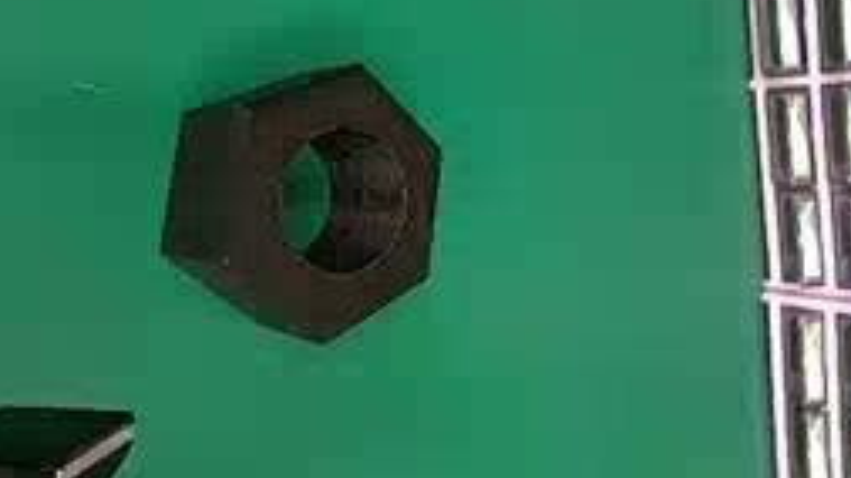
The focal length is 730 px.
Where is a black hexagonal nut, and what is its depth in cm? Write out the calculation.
Pixel: (314, 291)
Opposite edges: (287, 331), (317, 70)
Size in the image = √((317 − 287)² + (331 − 70)²) = 263 px
Real size ≈ 8.8 cm
Depth = focal length × real size / size in the image = 730 × 8.8 / 263 = 24.4 cm
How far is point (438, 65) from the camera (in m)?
0.345
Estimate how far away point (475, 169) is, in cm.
36.1
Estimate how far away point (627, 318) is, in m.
0.447
